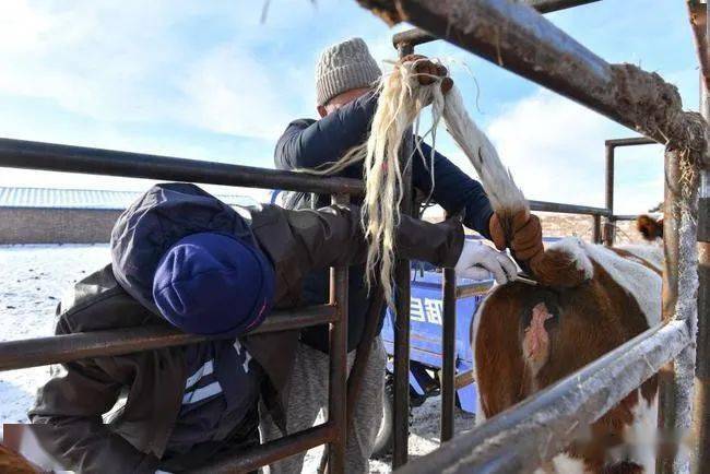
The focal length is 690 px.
- Is point (438, 121) more remote from the camera than the beige knit hat located at (344, 69)?
- no
- The dark blue winter coat — depth?
- approx. 1.99 metres
- From this vantage point, how far off is the vertical metal post located at (402, 319)?
- approx. 2.17 metres
